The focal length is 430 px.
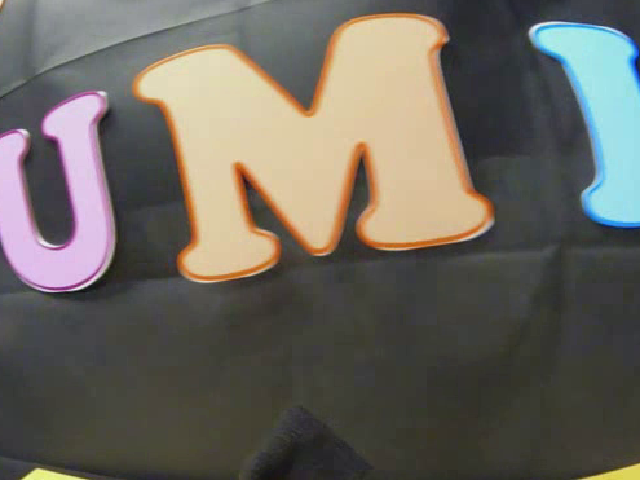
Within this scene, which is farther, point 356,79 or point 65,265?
point 65,265

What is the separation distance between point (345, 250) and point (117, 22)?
19.95 inches

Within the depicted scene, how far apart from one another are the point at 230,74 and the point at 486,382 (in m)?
0.512

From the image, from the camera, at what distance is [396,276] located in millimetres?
468

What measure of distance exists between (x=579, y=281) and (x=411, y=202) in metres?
0.225

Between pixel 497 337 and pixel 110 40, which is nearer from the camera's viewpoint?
pixel 497 337

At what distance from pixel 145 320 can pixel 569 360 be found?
54.1 cm

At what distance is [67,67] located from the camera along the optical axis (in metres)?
0.531

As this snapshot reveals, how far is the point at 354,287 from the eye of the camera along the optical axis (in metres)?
0.474

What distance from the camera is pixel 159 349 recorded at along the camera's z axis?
50.8 cm

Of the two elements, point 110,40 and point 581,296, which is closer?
point 581,296

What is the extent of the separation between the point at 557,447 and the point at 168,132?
673mm

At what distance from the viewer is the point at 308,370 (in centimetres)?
48.2

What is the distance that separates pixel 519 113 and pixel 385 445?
1.572 feet

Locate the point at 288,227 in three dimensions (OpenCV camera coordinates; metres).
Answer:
(-0.034, -0.018, 0.483)

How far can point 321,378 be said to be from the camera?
479mm

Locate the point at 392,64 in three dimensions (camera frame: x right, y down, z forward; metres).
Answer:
(0.092, -0.237, 0.460)

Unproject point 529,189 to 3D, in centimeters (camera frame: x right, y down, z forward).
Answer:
(23.8, -7.7, 44.5)

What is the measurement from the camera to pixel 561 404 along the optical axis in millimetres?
437

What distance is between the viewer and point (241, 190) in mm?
490

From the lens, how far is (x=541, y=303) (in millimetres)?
444
